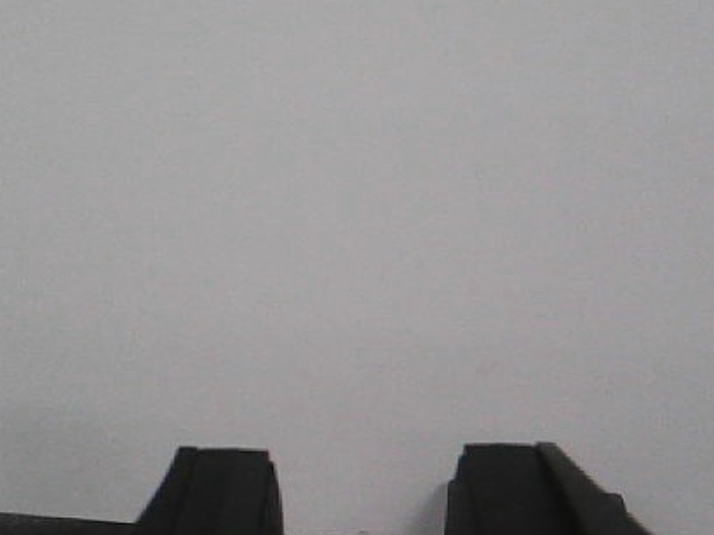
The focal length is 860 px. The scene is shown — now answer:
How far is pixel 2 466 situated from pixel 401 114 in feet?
1.572

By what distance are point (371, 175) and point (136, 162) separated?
19.2 centimetres

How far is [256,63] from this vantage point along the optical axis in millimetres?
678

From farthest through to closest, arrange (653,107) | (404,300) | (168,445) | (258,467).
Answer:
1. (168,445)
2. (404,300)
3. (653,107)
4. (258,467)

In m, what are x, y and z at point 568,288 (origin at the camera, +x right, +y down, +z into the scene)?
(0.170, 0.017, 0.692)

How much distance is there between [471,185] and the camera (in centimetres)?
68.2

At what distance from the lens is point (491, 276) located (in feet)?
2.285

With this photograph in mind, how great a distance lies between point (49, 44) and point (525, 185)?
0.392 metres

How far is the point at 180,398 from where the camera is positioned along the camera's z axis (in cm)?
75.3

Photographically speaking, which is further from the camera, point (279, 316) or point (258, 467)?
point (279, 316)

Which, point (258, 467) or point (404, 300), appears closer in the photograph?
point (258, 467)

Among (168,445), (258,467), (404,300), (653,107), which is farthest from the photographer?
(168,445)

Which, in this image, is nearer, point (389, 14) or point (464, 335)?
point (389, 14)

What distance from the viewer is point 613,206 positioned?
0.674 metres

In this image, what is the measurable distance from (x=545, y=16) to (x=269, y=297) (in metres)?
0.311

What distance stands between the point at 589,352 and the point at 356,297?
19.6cm

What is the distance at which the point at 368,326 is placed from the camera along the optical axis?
718mm

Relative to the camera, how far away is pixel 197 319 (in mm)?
733

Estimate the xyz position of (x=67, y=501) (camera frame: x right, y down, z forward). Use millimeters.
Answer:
(-264, 213, 791)

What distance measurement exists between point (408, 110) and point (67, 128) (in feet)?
0.909

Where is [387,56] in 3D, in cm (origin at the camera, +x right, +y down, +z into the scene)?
(2.4, -16.3, 66.7)

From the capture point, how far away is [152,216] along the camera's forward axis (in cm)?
71.5

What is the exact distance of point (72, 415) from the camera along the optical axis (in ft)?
2.519
